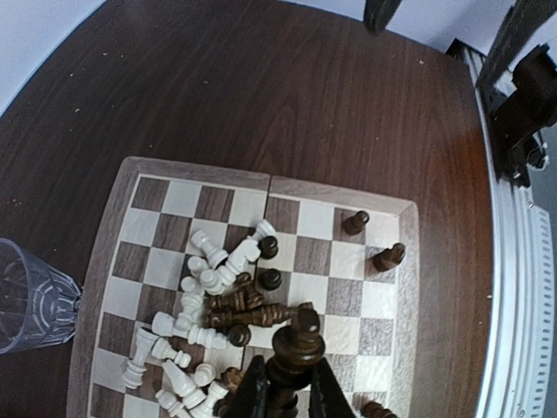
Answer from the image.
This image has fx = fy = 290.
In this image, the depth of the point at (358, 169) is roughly 30.0cm.
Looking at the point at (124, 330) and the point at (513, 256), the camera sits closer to the point at (124, 330).
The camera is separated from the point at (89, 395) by 17.0cm.
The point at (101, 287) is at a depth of 20.4cm.
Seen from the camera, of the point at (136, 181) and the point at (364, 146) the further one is the point at (364, 146).
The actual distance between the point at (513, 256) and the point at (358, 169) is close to 22.9cm.
